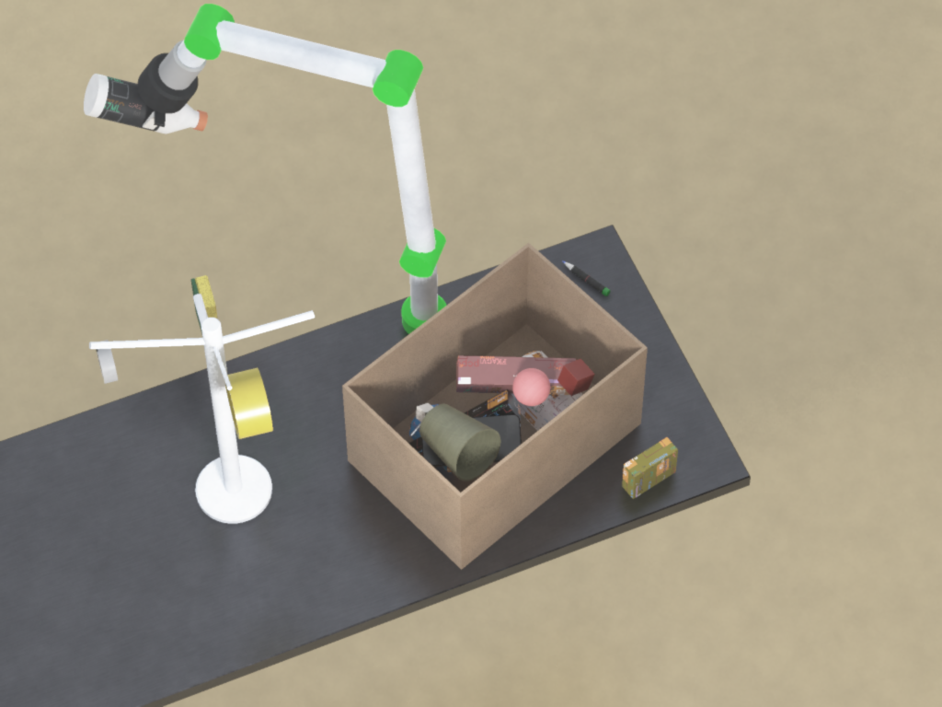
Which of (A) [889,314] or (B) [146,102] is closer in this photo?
(B) [146,102]

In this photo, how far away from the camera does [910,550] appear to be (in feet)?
17.858

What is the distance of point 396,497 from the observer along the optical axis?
4.623m

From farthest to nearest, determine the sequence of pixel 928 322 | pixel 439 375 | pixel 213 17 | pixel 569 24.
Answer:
pixel 569 24 → pixel 928 322 → pixel 439 375 → pixel 213 17

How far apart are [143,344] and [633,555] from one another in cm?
145.1

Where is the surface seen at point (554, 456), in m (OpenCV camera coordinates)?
(0.125, 0.154, 4.562)

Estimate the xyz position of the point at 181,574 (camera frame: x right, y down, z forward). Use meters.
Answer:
(-0.438, 0.335, 4.590)

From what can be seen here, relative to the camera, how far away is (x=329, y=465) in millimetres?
4692

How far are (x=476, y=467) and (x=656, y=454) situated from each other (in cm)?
29.0

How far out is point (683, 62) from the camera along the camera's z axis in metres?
6.036

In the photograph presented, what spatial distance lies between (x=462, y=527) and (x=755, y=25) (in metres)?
1.932

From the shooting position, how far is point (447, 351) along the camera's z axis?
15.359ft

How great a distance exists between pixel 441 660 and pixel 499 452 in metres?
0.875

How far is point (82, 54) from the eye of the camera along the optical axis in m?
6.052

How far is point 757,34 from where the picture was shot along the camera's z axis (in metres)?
6.073

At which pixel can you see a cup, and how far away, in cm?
(460,441), 445.8 cm

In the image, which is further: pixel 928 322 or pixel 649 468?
pixel 928 322

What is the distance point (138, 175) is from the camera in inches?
232.01
